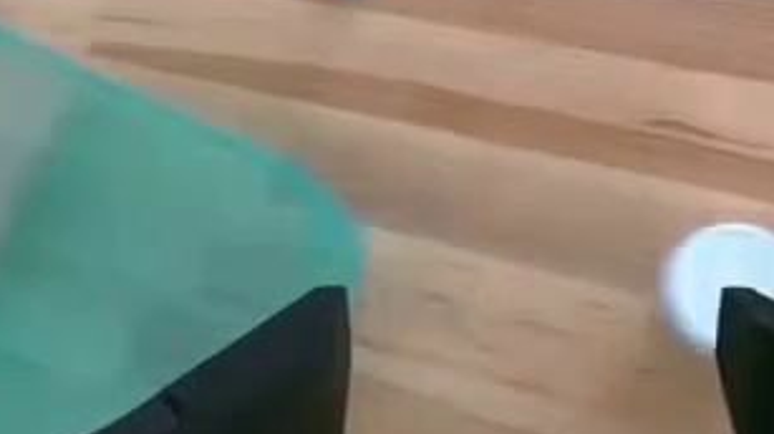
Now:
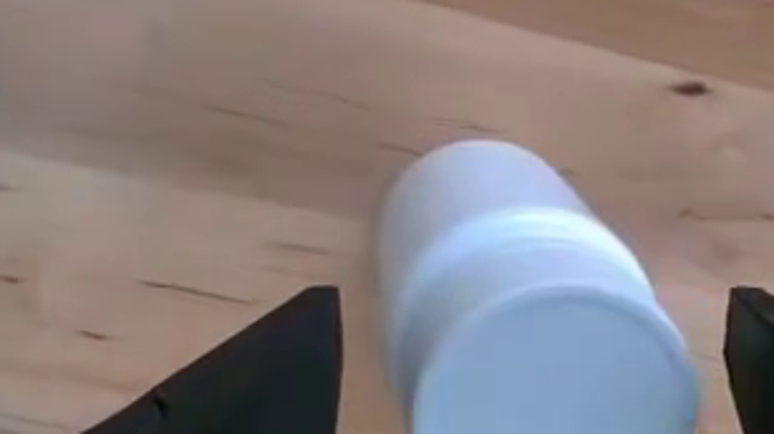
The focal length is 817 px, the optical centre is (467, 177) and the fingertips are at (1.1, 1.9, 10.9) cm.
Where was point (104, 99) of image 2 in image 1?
[514, 226]
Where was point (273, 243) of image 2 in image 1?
[584, 302]
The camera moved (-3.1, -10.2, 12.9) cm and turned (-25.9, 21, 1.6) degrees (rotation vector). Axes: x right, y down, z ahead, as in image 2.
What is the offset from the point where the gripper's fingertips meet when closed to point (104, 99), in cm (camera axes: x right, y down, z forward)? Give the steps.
Match in image 1: (514, 226)
Lens distortion: small
Without the rotation = (514, 226) rotated by (25.9, -21, -1.6) degrees = (187, -170)
Shift in y = -170 - 99 = -269 px
Pixels from centre = -170 - 177 = -347 px
Depth = (focal length · move down - pixels from centre · move ahead) / shift = (817 · (-10.2) - (-347) · 12.9) / (-269) = (-8333.4 - (-4476.3)) / (-269) = -3857.1 / (-269) = 14.3 cm
Right of the camera = (x - centre x) · depth / focal length = (104 - 467) · 14.3 / 817 = -6.4 cm
Down from the camera = (y - centre y) · depth / focal length = (99 - 177) · 14.3 / 817 = -1.4 cm
Offset = (right, down, depth) - fingertips = (-6.4, -1.4, 14.3) - (1.1, 1.9, 10.9) = (-7.5, -3.3, 3.4) cm
Between the fingers? no
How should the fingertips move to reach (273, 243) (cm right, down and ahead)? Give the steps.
Match in image 1: (584, 302)
Lens distortion: small
Without the rotation = (584, 302) rotated by (25.9, -21, -1.6) degrees = (272, -81)
Shift in y = -81 - 243 = -324 px
Pixels from centre = -81 - 177 = -258 px
Depth = (focal length · move down - pixels from centre · move ahead) / shift = (817 · (-10.2) - (-258) · 12.9) / (-324) = (-8333.4 - (-3328.2)) / (-324) = -5005.2 / (-324) = 15.4 cm
Right of the camera = (x - centre x) · depth / focal length = (273 - 467) · 15.4 / 817 = -3.7 cm
Down from the camera = (y - centre y) · depth / focal length = (243 - 177) · 15.4 / 817 = 1.2 cm
Offset = (right, down, depth) - fingertips = (-3.7, 1.2, 15.4) - (1.1, 1.9, 10.9) = (-4.8, -0.7, 4.5) cm
Between the fingers? no
